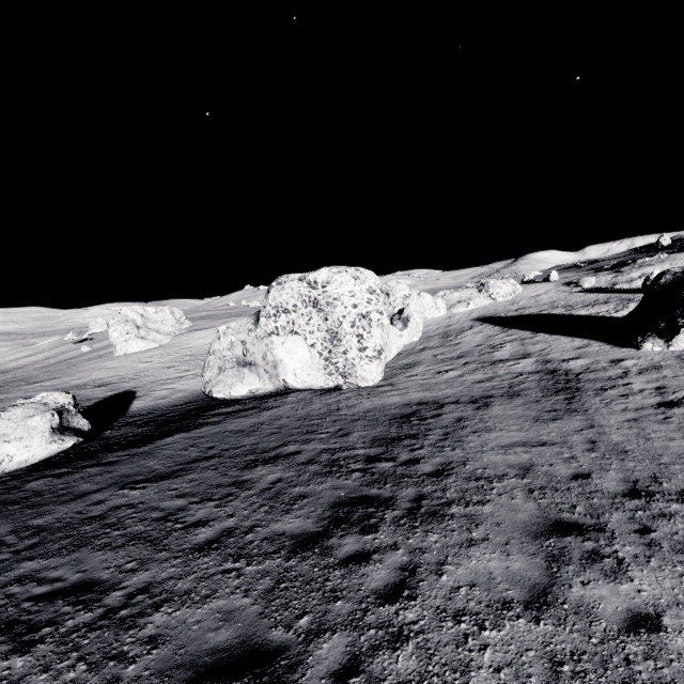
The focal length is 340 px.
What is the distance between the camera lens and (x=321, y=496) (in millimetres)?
8711

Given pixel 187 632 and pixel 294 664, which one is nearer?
pixel 294 664

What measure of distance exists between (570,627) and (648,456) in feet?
21.2

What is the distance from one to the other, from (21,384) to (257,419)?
44.4 m

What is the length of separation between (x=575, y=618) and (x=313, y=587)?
3.85 metres

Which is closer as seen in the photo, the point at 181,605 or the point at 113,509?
the point at 181,605

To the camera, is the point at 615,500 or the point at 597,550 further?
the point at 615,500

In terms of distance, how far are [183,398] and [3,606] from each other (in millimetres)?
25333

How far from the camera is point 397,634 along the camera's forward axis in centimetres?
475

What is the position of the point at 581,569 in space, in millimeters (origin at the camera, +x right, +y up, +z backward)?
(3878, -3671, -5527)

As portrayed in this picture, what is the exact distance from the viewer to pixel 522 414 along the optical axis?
1280cm

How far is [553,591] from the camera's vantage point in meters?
5.17

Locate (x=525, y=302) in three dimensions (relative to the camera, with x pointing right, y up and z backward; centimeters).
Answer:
(1898, 404, -3541)

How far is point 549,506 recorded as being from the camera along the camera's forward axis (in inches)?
285

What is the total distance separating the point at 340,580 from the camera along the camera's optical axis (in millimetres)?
5836

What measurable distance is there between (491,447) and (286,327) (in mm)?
12729

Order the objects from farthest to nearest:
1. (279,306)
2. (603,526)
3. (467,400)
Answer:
(279,306), (467,400), (603,526)

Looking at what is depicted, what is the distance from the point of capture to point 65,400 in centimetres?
1759

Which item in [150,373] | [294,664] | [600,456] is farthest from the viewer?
[150,373]

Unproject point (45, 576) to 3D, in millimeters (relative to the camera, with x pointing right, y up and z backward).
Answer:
(-5928, -4689, -6836)

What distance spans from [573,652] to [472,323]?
30.4 meters

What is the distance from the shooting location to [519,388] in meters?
15.7

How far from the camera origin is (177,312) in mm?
68625
